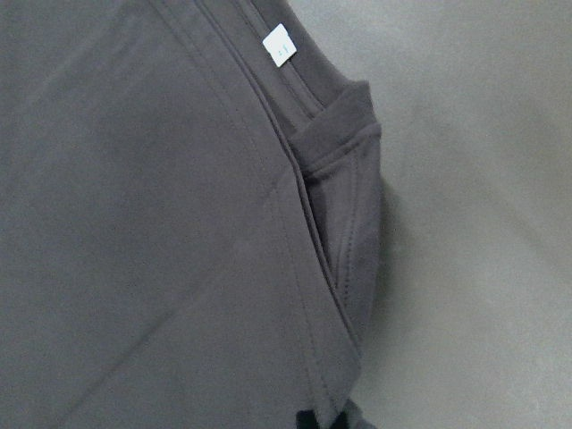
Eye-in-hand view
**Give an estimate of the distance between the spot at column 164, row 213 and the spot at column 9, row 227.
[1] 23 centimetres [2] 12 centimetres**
[2]

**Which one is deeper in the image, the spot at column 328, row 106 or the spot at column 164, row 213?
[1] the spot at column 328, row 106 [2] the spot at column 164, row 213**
[2]

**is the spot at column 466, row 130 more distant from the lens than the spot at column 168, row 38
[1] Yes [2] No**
[2]

